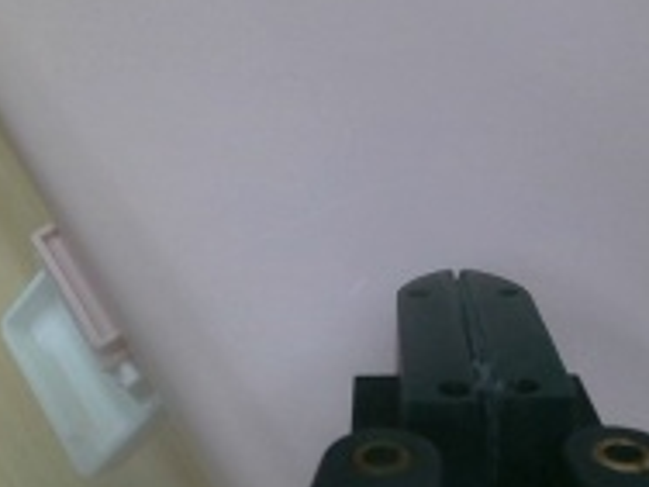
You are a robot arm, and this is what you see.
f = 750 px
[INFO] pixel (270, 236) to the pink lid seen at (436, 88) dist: 1.5 inches
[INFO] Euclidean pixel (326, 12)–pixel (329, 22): 0.1 inches
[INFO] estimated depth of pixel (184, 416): 4.4 inches
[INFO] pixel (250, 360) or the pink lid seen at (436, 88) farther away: The pink lid seen at (436, 88)
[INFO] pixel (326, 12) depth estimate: 5.5 inches
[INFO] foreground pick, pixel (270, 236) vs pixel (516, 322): Pixel (516, 322)
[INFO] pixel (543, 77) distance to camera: 4.8 inches
